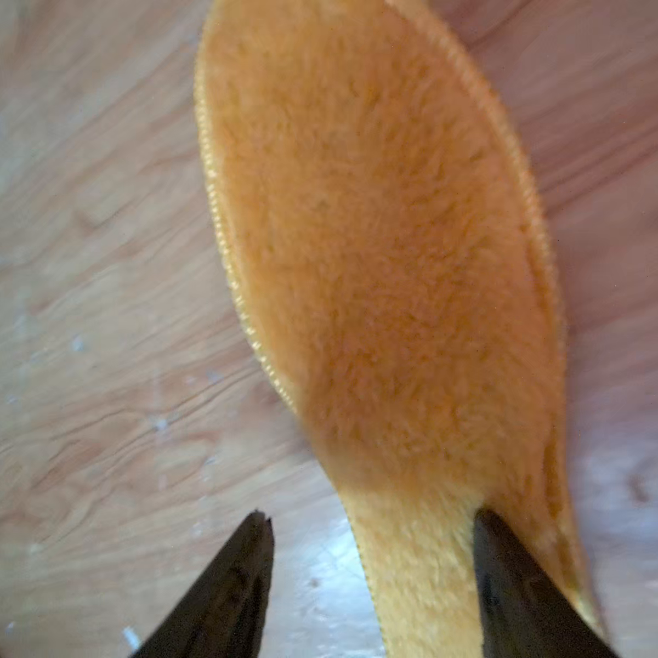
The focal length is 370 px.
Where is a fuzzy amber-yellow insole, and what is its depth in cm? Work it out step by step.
Location: (372, 186)
Edges: (254, 349), (553, 279)
Apparent size = sqrt((553 - 254)^2 + (349 - 279)^2) = 307 px
Physical size ≈ 7.7 cm
Depth = focal length * physical size / apparent size = 370 * 7.7 / 307 = 9.3 cm
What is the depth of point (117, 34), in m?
0.109
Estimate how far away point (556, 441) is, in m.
0.083
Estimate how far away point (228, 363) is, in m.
0.117
